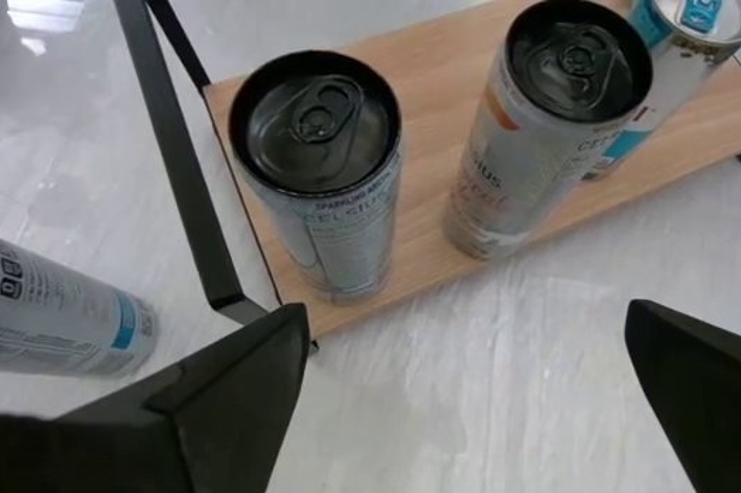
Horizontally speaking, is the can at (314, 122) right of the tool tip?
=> nope
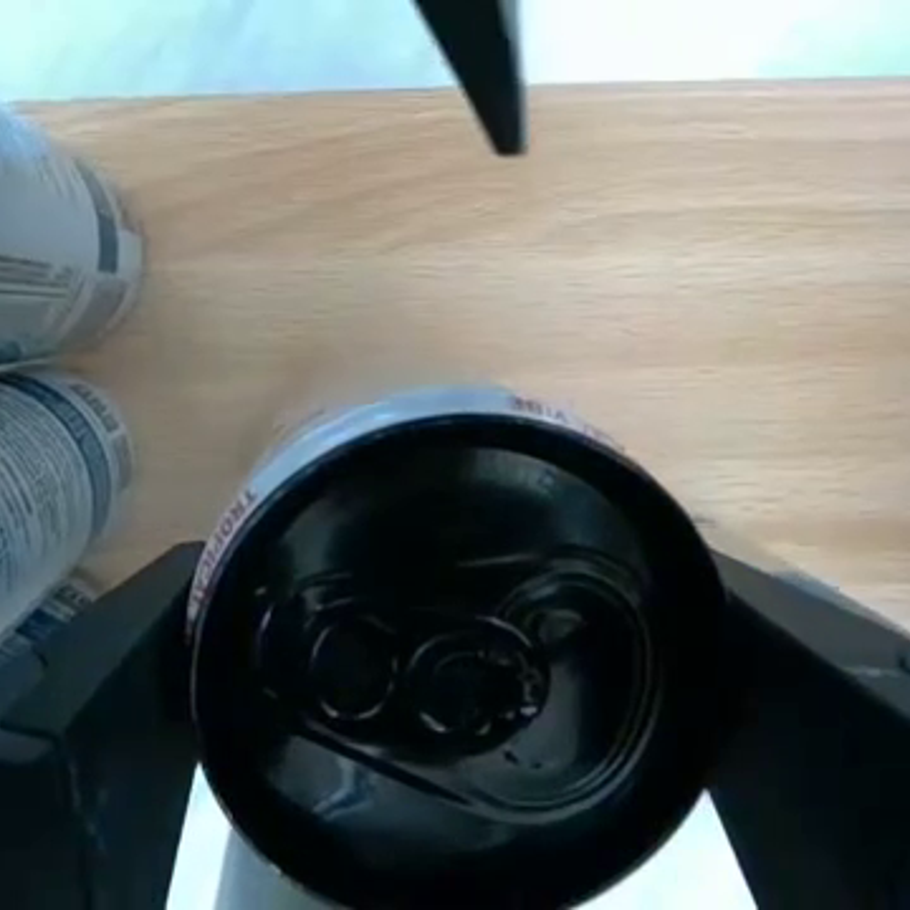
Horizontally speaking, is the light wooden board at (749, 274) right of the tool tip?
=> yep
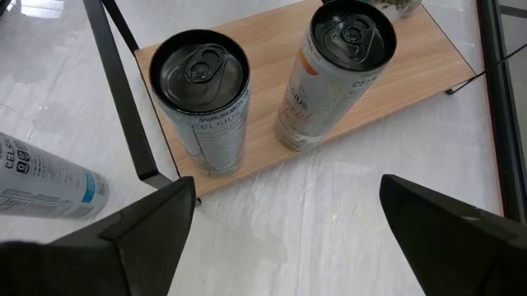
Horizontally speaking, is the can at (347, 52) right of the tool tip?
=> yep
